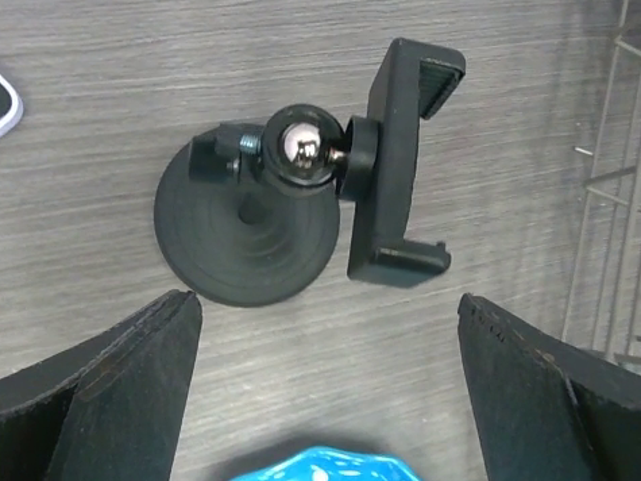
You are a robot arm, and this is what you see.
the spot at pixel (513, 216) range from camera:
0.375 m
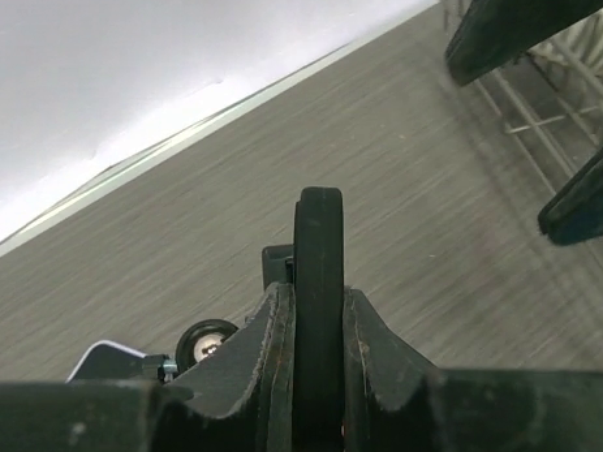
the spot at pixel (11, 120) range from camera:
0.494 m
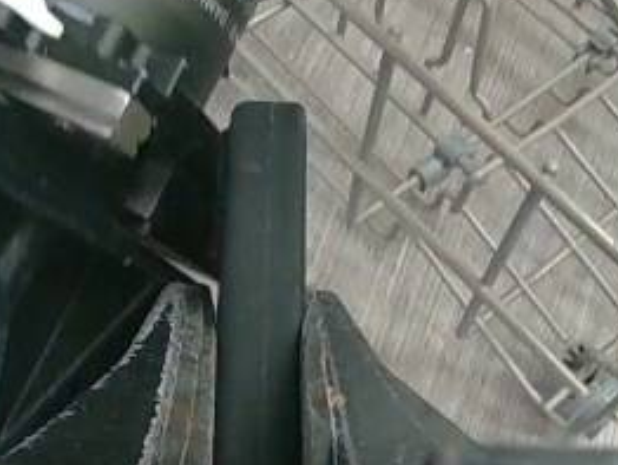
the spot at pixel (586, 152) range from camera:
0.448 m
